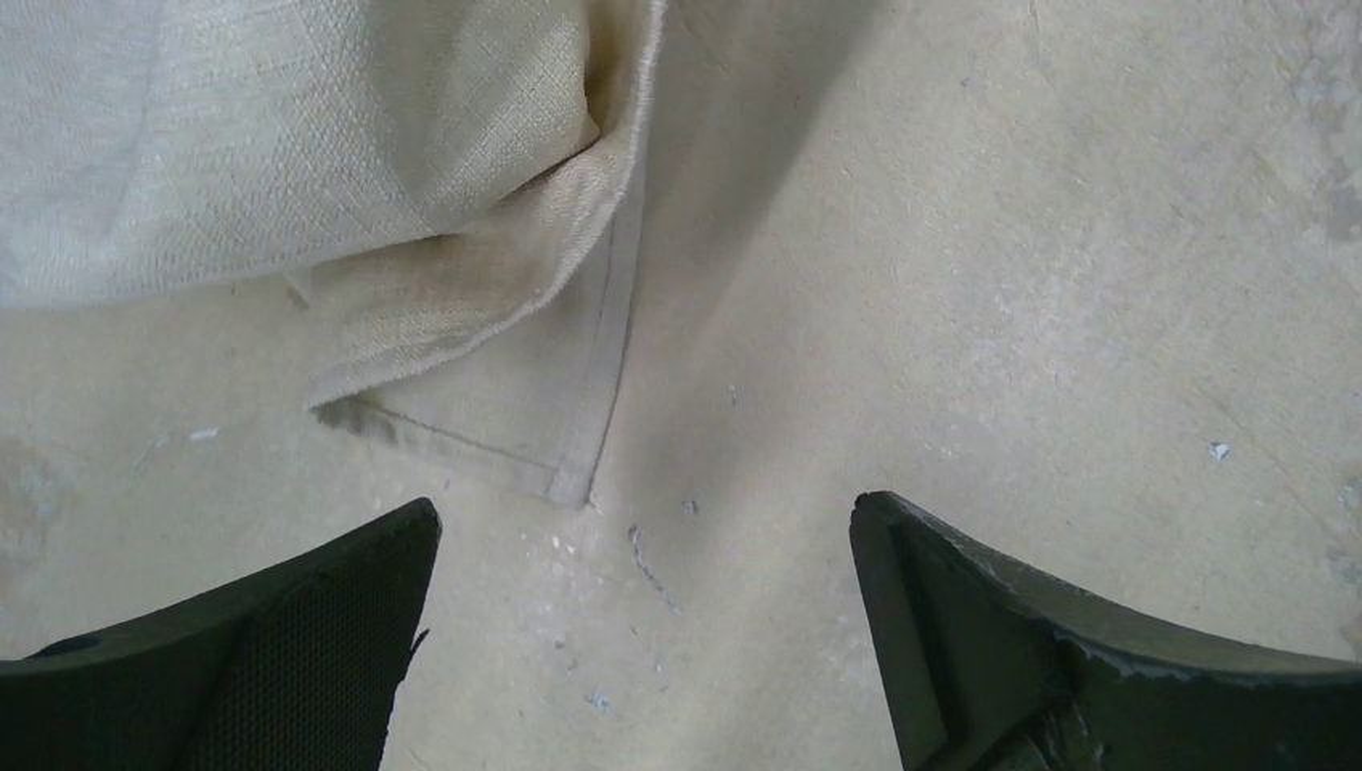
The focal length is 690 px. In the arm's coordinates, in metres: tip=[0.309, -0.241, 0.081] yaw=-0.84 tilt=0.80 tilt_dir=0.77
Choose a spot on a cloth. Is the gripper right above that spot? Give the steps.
Cloth: pixel (376, 148)
Going straight down, the gripper lands at: (672, 465)
Offset right in the picture ≈ -0.054 m
Offset up in the picture ≈ 0.072 m
Picture right, in the arm's axes = (cos(yaw), sin(yaw)) = (cos(-0.84), sin(-0.84)) = (0.667, -0.745)
Picture up, in the arm's axes = (-sin(yaw), cos(yaw)) = (0.745, 0.667)
Move = offset right * picture right + offset up * picture up = -0.054 * (0.667, -0.745) + 0.072 * (0.745, 0.667) = (0.018, 0.088) m
New position = tip + move = (0.309, -0.241) + (0.018, 0.088) = (0.327, -0.153) m
Distance to move = sqrt(0.018^2 + 0.088^2) = 0.090 m
Lined up (within 0.02 m)? 0.090 >= 0.02, so no
